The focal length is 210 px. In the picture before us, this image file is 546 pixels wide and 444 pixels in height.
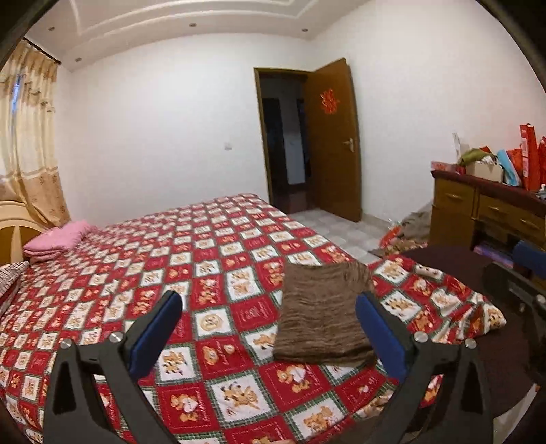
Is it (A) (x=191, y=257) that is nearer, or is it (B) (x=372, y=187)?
(A) (x=191, y=257)

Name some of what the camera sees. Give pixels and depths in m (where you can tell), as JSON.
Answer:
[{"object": "red patterned bedspread", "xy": [171, 259], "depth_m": 0.696}, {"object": "door", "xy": [334, 143], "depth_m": 2.250}, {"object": "pink folded cloth", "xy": [58, 239]}, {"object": "folded brown knit garment", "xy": [324, 314], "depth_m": 0.378}, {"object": "wooden dresser", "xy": [478, 208]}]

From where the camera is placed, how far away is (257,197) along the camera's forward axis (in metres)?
1.41

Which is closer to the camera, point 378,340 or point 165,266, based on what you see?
point 378,340

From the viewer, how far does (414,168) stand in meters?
1.44

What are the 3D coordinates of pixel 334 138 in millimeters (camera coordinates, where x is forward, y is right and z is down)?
(2229, 799, -1137)

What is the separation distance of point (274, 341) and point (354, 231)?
200.5 centimetres

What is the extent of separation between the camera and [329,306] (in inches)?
15.55

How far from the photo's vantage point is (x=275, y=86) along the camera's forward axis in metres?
2.40

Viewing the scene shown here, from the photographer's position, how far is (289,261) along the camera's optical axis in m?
0.62

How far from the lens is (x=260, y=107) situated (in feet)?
6.93

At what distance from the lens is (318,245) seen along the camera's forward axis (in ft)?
2.23

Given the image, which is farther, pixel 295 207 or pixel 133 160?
pixel 295 207

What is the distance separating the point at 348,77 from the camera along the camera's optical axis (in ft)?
5.35

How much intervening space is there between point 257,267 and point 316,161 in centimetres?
247.7

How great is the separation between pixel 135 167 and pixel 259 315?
6.778 feet

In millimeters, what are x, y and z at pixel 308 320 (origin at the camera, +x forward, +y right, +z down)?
(371, 79, 161)

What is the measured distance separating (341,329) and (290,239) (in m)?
0.44
